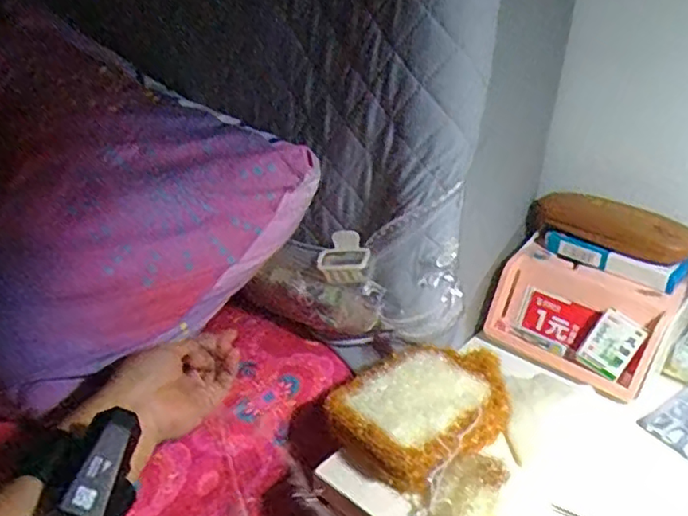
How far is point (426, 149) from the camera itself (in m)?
0.500

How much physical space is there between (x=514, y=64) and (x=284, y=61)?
0.682ft

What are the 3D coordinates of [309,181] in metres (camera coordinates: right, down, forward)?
(-0.030, -0.067, 0.524)

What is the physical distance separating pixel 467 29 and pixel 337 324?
29.3cm

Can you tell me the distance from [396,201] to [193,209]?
178mm

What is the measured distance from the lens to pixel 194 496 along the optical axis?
507 mm

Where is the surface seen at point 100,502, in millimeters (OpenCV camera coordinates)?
(-149, 150, 368)

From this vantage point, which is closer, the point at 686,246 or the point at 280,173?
the point at 280,173

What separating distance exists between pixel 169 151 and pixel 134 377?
0.204 meters

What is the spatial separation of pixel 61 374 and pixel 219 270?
0.528 ft

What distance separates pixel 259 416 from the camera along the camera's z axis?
568mm

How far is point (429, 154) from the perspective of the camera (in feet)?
1.644

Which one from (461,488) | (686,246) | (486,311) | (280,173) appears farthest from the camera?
(486,311)

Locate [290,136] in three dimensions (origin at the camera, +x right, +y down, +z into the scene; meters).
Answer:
(-0.054, -0.121, 0.601)

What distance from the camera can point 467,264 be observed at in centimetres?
59.0

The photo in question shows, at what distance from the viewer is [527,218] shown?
0.696 meters

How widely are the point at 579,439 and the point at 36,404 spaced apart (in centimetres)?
46.8

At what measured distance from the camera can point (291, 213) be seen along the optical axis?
1.785 ft

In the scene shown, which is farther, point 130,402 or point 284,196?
point 284,196

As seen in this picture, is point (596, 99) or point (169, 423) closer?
point (169, 423)

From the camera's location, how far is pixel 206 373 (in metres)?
0.533

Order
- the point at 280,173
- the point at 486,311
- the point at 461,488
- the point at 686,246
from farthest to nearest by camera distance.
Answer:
the point at 486,311 → the point at 686,246 → the point at 280,173 → the point at 461,488

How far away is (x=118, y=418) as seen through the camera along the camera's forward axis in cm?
39.2
